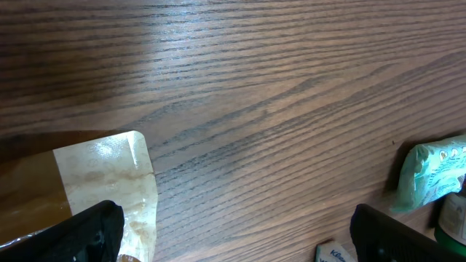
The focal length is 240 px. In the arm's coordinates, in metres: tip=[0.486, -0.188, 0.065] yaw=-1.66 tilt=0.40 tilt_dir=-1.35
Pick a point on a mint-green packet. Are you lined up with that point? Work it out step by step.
Mint-green packet: at (434, 166)
Going straight down, the gripper lands at: (192, 149)
Gap right in the picture: about 0.228 m
Gap up in the picture: about -0.042 m
Picture right, in the arm's axes = (cos(yaw), sin(yaw)) = (cos(-1.66), sin(-1.66)) = (-0.089, -0.996)
Picture up, in the arm's axes = (-sin(yaw), cos(yaw)) = (0.996, -0.089)
Move = gap right * picture right + gap up * picture up = 0.228 * (-0.089, -0.996) + (-0.042) * (0.996, -0.089) = (-0.062, -0.223) m
Target = tip + move = (0.486, -0.188) + (-0.062, -0.223) = (0.424, -0.411) m
Length of the move = sqrt((-0.062)^2 + (-0.223)^2) = 0.231 m
Lined up (within 0.02 m)? 0.231 >= 0.02, so no
